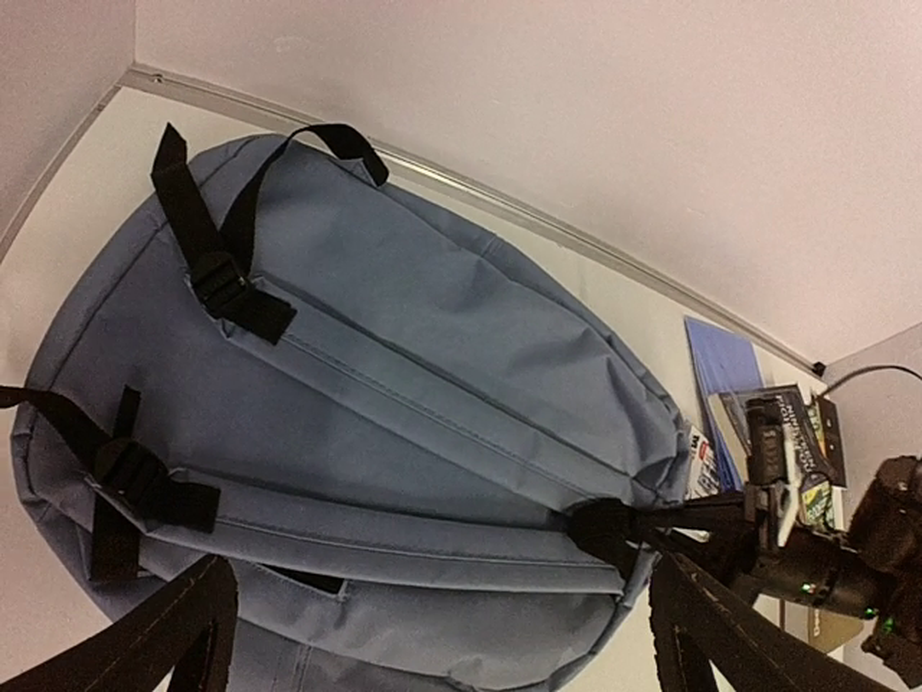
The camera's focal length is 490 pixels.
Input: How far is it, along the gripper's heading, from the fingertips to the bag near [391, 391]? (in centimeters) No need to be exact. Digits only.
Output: 20
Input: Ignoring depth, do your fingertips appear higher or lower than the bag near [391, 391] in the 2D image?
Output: lower
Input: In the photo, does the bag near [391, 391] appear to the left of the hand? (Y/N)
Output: Y
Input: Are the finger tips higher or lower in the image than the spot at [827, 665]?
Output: higher
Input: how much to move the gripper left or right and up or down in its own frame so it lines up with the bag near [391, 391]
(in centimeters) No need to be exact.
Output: 4 left / 8 down
